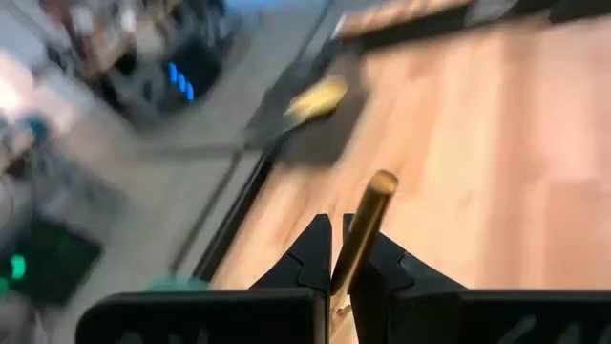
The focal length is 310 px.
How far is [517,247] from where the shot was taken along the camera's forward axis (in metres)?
0.273

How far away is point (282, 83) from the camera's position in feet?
1.784

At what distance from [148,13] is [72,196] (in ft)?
6.231

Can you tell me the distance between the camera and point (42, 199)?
7.604 feet

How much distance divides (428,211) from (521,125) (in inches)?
5.75

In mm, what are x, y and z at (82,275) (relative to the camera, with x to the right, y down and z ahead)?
(-1641, 731, 2224)

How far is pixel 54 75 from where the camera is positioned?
10.014 feet

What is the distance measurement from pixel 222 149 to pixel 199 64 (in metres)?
1.315

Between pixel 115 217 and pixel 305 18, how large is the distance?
2618 mm

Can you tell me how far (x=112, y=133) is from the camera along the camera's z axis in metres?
3.639

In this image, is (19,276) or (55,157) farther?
(55,157)

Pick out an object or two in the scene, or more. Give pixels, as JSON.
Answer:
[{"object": "gold utensil", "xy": [361, 229]}]

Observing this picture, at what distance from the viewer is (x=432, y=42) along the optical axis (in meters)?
0.522

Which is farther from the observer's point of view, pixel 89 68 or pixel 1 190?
pixel 89 68

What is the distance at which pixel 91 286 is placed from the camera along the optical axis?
6.989ft

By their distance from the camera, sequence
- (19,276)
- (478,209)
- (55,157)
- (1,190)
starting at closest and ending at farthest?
1. (478,209)
2. (19,276)
3. (1,190)
4. (55,157)

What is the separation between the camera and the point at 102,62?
9.343ft

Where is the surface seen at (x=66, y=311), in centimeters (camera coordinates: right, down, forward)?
(-164.6, 93.0, 208.0)
